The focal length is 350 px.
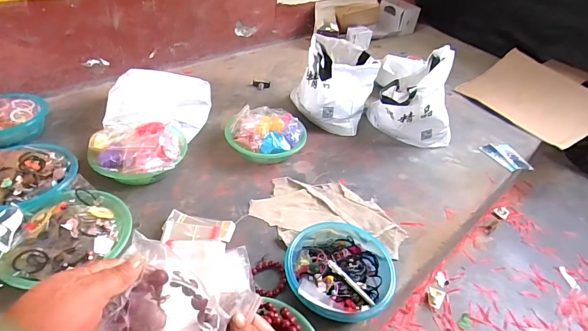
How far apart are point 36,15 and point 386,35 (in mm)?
1661

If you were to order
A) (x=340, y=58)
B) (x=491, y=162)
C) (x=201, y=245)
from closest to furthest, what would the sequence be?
(x=201, y=245)
(x=491, y=162)
(x=340, y=58)

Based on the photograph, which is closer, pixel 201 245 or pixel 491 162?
pixel 201 245

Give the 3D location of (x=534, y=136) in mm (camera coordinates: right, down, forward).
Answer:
(927, -110, 1351)

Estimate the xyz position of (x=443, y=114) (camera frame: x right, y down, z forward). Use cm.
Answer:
(50.3, -17.2, 118.1)

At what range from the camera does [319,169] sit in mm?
1065

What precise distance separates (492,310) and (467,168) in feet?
1.43

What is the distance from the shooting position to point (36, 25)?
3.463 ft

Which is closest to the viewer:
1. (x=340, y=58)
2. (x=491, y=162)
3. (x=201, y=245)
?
(x=201, y=245)

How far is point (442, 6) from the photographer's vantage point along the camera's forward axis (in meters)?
2.16

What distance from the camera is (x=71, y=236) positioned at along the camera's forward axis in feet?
2.35

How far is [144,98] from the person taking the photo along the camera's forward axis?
108.8 cm

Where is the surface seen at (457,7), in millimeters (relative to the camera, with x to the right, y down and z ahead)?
(976, -942, 2093)

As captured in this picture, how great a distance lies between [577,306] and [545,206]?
0.55 meters

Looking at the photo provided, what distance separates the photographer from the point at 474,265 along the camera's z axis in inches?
43.45

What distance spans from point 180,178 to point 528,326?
104.0 centimetres

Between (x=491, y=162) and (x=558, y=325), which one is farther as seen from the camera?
(x=491, y=162)

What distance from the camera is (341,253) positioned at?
790mm

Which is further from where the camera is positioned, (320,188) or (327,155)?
(327,155)

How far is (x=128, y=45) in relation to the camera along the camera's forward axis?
1.28m

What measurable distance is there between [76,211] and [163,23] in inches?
33.73

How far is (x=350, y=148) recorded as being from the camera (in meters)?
1.18

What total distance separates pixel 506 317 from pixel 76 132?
136.1cm
